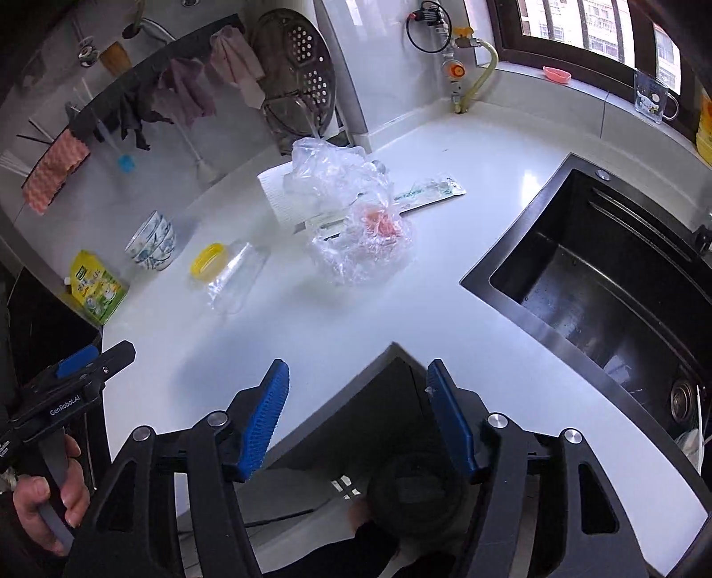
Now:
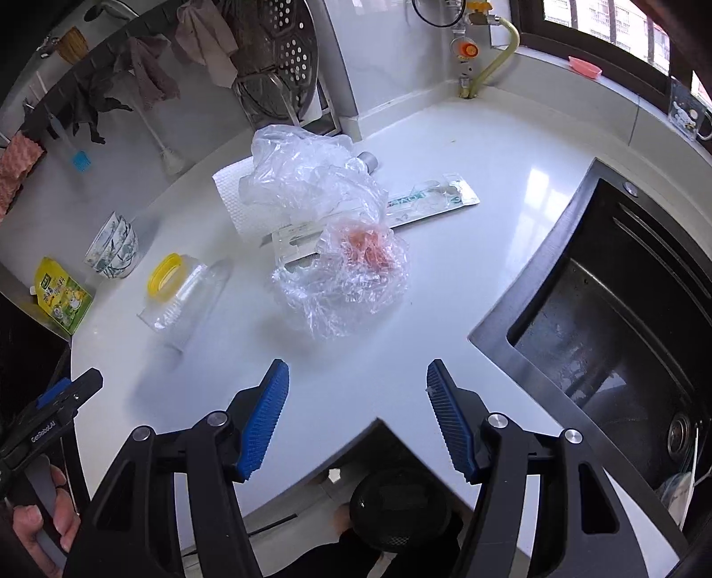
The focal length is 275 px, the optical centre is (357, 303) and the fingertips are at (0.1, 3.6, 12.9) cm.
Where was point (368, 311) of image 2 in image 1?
[384, 260]
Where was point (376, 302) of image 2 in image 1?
[389, 253]
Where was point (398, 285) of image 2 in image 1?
[404, 246]
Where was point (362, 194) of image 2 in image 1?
[376, 186]
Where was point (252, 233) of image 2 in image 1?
[289, 220]
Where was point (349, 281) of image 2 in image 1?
[369, 241]
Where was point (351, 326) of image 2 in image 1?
[372, 273]
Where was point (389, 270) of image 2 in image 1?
[397, 236]
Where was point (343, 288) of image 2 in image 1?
[364, 245]
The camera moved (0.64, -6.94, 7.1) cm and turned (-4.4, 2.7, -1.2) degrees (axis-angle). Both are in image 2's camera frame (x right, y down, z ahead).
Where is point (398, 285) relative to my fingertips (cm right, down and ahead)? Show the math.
Same point in image 1: (404, 246)
Lens distortion: small
With the camera's turn undone = (404, 246) rotated by (4.4, -2.7, 1.2) degrees = (393, 225)
Disparity in y = 225 - 285 = -60 px
Pixels from centre = 225 - 303 = -78 px
Depth = (focal length · move down - pixels from centre · move ahead) / disparity = (275 · (-6.94) - (-78) · 7.1) / (-60) = (-1908.5 - (-553.8)) / (-60) = -1354.7 / (-60) = 22.6 cm
Right of the camera = (x - centre x) · depth / focal length = (398 - 357) · 22.6 / 275 = 3.4 cm
Down from the camera = (y - centre y) · depth / focal length = (285 - 303) · 22.6 / 275 = -1.5 cm
From the fingertips = (right, down, depth) - fingertips = (3.4, -1.5, 22.6) - (0.1, 3.6, 12.9) = (3.3, -5.1, 9.7) cm
Between the fingers? no
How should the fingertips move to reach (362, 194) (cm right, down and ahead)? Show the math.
Same point in image 1: (376, 186)
Lens distortion: too large to triangulate
Depth ≈ 21.5 cm
Right of the camera ≈ 0.4 cm
Down from the camera ≈ -9.1 cm
From the fingertips = (right, down, depth) - fingertips = (0.4, -9.1, 21.5) - (0.1, 3.6, 12.9) = (0.3, -12.7, 8.6) cm
Between the fingers? no
